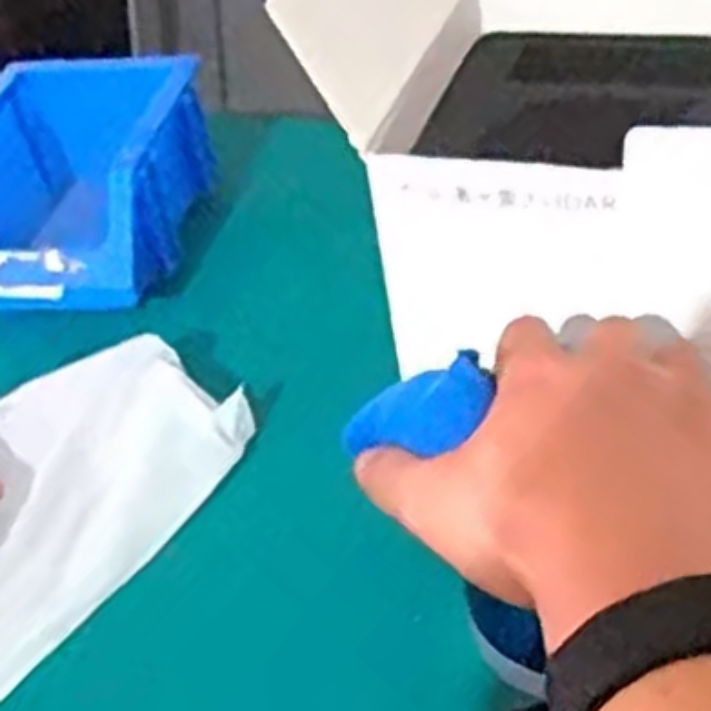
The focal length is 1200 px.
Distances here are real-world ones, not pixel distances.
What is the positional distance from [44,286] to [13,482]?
167 mm

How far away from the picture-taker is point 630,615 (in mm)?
292

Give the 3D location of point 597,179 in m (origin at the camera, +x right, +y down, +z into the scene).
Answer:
(0.098, -0.070, 0.492)

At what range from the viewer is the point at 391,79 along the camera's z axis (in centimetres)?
56.8

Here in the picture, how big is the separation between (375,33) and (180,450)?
0.207 meters

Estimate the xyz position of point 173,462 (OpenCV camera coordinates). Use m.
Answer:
(-0.080, 0.049, 0.549)

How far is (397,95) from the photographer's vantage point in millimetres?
567

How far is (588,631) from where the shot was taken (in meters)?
0.297

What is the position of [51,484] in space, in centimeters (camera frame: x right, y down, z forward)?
(-12.5, 5.5, 51.3)

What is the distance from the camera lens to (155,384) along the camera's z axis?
572 millimetres

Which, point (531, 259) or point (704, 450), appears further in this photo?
point (531, 259)

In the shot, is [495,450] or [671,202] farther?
[671,202]

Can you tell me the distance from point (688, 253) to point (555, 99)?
13.3cm

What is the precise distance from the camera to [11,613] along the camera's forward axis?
48.1 centimetres

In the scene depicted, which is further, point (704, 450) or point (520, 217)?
point (520, 217)

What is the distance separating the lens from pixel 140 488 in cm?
53.8

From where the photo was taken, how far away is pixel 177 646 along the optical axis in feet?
1.565

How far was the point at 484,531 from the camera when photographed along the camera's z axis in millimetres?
355

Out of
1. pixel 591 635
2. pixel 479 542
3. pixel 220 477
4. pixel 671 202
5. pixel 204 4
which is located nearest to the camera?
pixel 591 635

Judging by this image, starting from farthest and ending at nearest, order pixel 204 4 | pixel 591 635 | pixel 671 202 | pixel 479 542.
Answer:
1. pixel 204 4
2. pixel 671 202
3. pixel 479 542
4. pixel 591 635

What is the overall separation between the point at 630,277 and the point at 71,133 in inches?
14.52

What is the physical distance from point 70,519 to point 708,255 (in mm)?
289

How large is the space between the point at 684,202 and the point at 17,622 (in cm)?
31.3
